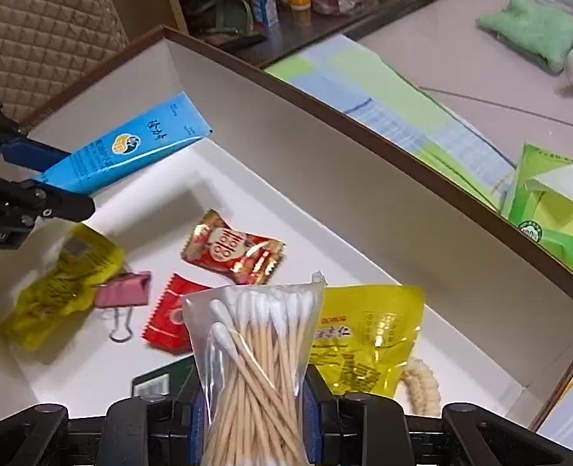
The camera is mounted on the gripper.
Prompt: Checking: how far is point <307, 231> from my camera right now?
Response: 35.1 centimetres.

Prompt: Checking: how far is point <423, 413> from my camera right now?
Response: 25.3 centimetres.

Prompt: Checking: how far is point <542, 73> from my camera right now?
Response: 44.1 centimetres.

